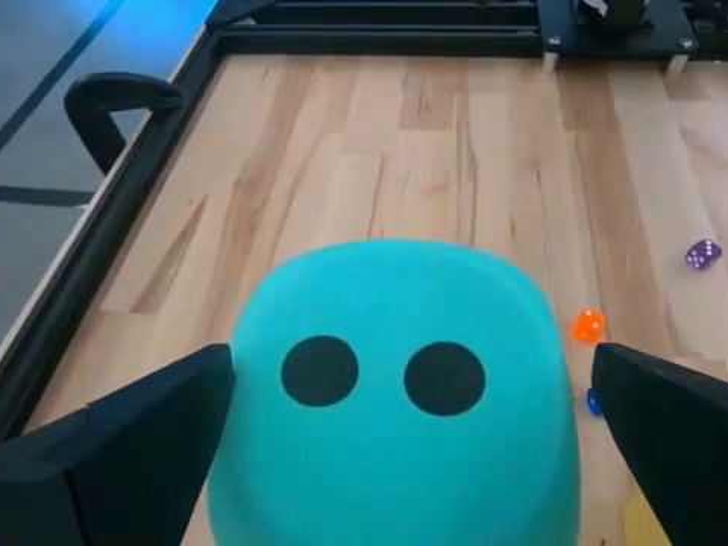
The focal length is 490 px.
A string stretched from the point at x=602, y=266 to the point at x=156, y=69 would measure 88.9 inches.
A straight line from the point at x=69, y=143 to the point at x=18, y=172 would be 7.8 inches long.
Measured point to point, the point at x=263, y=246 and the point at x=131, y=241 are 3.9 inches apart.
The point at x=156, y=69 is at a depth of 83.3 inches.
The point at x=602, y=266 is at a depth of 12.2 inches.
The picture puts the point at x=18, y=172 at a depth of 70.1 inches.
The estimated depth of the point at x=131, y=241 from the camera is 14.0 inches.
